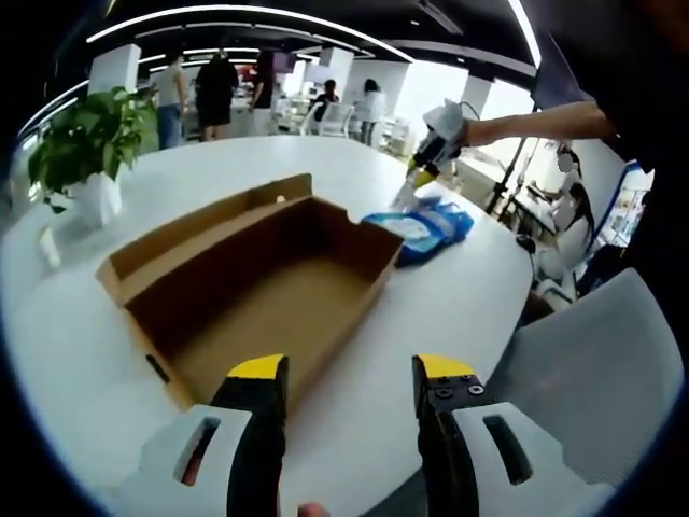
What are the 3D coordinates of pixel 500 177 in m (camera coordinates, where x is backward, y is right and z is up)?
(-2.188, 1.759, 0.955)

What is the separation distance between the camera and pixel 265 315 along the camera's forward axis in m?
0.252

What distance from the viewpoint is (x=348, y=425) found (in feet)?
0.589

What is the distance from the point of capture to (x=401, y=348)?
0.266 meters

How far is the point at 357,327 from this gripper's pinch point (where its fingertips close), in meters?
0.157

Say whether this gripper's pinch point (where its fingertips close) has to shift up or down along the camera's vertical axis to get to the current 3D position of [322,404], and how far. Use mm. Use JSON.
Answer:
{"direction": "down", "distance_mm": 96}

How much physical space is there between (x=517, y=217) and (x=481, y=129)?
196.3cm

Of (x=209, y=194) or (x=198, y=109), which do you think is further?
(x=198, y=109)

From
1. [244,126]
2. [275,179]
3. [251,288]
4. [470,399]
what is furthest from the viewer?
[244,126]

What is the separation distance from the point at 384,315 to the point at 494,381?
0.720 feet

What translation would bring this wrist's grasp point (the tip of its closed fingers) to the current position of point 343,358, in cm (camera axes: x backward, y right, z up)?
(-11.6, -0.7, -6.3)

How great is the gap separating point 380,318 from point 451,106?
379 millimetres

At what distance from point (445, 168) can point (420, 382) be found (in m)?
0.431

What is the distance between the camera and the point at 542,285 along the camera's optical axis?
2.693 ft

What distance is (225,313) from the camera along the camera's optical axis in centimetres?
23.6

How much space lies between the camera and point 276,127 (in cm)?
286.0

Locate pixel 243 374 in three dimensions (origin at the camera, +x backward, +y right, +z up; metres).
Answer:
(-0.082, -0.048, -0.051)

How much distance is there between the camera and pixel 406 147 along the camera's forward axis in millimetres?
4382

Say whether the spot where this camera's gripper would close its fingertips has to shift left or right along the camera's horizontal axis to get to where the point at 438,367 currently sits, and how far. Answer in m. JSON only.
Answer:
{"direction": "right", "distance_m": 0.043}

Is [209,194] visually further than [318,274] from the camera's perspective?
Yes

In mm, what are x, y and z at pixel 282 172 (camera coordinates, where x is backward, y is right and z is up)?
(-601, -201, 242)

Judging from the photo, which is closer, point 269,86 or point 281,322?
point 281,322

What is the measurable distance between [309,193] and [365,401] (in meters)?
0.289

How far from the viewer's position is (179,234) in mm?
278

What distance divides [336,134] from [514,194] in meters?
2.671

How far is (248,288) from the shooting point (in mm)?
273

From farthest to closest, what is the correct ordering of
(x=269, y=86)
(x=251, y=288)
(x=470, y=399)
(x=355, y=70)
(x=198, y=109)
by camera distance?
1. (x=355, y=70)
2. (x=269, y=86)
3. (x=198, y=109)
4. (x=251, y=288)
5. (x=470, y=399)
